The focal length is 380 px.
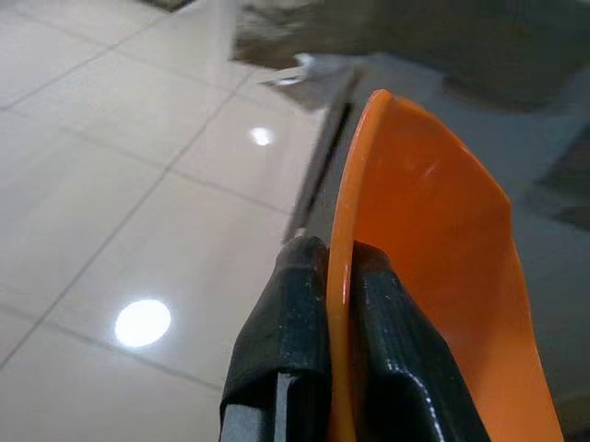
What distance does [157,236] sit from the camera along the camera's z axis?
3.081 feet

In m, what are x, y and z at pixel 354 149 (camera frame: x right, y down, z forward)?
(0.013, -0.016, 0.082)

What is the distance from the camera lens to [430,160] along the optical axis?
0.445 ft

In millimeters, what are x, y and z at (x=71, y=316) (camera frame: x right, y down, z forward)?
(-472, 197, 778)

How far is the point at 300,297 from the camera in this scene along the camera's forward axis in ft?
0.210

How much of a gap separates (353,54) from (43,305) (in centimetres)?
80.0

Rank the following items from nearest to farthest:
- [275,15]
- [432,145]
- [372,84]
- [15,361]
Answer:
[432,145], [275,15], [372,84], [15,361]

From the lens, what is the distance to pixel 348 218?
0.075m

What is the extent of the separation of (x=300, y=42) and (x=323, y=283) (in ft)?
0.957

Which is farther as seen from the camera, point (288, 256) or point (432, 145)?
point (432, 145)

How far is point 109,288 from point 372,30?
76.8 centimetres

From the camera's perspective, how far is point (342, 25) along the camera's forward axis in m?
0.316

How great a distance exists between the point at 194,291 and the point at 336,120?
1.957 feet

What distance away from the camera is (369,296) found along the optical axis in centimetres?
6.5

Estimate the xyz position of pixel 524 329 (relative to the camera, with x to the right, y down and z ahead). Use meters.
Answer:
(0.110, 0.051, 0.178)

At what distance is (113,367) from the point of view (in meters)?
0.738

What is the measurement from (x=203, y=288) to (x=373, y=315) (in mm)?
864

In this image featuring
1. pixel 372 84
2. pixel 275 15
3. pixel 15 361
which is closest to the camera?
pixel 275 15

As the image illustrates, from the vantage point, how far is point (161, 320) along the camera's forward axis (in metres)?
0.812

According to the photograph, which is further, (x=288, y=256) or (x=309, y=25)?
(x=309, y=25)

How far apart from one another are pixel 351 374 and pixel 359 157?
4.4 centimetres

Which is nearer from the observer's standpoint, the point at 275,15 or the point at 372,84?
the point at 275,15

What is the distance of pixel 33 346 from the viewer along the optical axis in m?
0.731
